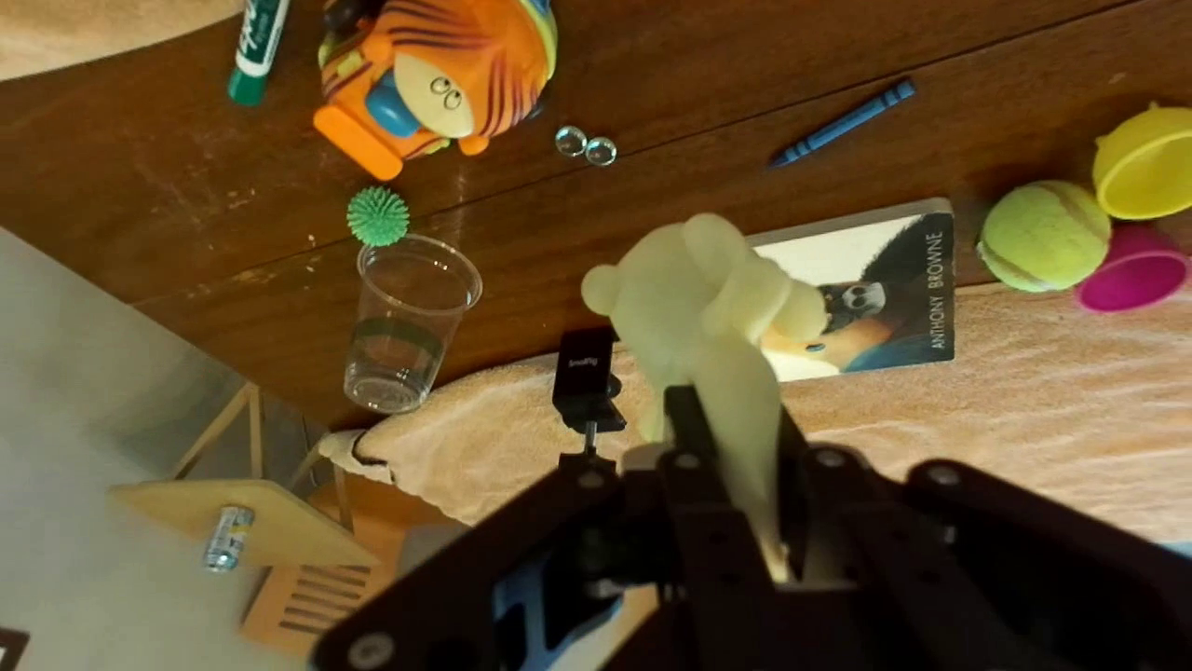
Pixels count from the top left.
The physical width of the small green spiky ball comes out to 3.9cm.
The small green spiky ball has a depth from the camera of 43.9cm.
